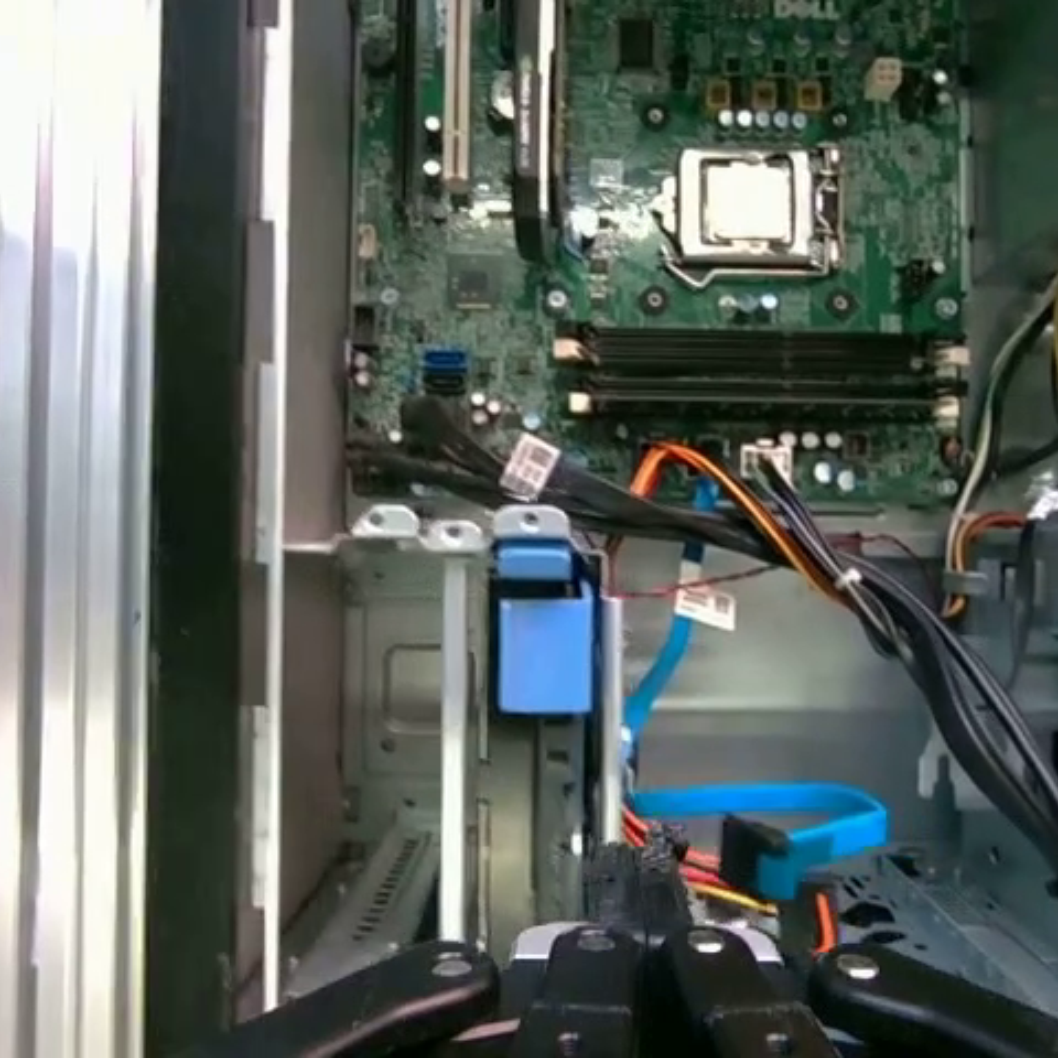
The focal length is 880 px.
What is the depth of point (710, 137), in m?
0.350
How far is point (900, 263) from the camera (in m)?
0.351
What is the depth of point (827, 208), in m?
0.349
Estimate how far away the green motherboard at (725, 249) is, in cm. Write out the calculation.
Physical span ≈ 24.2 cm
Edge pixels: (358, 243), (962, 253)
Apparent span = √((962 − 358)² + (253 − 243)²) = 604 px
Distance from the camera = focal length × physical span / apparent span = 880 × 24.2 / 604 = 35.3 cm
